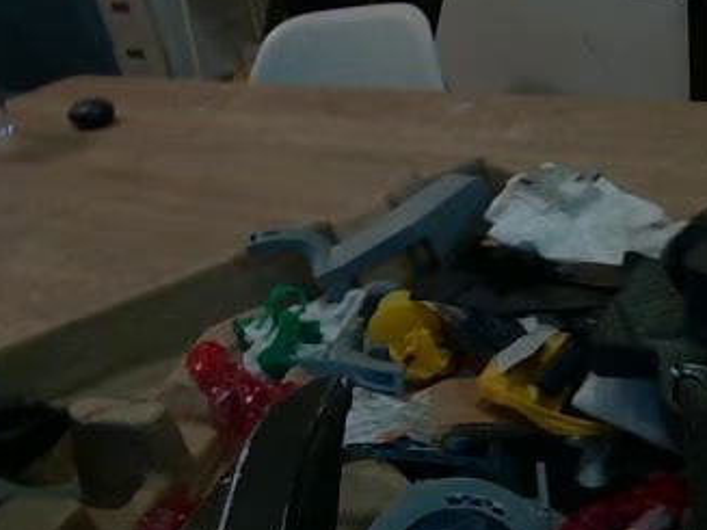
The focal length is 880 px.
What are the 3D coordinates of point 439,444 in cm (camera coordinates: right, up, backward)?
(2.7, -5.6, -27.2)

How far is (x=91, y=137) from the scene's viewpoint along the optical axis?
0.96 m

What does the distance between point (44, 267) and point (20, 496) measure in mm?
380

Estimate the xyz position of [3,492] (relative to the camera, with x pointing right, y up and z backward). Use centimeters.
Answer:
(-11.4, -7.5, -29.9)

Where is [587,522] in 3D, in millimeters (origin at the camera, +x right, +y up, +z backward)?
(62, -68, -226)

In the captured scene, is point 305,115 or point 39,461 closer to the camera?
point 39,461

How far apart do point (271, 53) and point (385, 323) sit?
34.23 inches

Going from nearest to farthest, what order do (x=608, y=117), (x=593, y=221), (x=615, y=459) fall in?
(x=615, y=459), (x=593, y=221), (x=608, y=117)

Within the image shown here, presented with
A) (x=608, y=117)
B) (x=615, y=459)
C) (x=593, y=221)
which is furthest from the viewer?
(x=608, y=117)

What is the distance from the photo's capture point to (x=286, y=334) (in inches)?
14.27

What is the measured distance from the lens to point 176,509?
304mm

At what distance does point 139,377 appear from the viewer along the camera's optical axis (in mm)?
402

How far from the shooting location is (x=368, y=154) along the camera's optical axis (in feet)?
2.35

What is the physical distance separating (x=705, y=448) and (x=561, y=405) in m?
0.16

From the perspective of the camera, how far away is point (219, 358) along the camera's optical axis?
0.36 m

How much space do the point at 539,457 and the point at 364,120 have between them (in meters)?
0.57

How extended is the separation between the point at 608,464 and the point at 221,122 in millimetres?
725

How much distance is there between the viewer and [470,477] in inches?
10.44

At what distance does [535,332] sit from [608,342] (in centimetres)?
5.8

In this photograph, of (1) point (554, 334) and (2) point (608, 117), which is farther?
(2) point (608, 117)

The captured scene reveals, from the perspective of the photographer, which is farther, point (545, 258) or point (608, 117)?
point (608, 117)

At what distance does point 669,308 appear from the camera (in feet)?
0.71

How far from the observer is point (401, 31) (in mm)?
1041
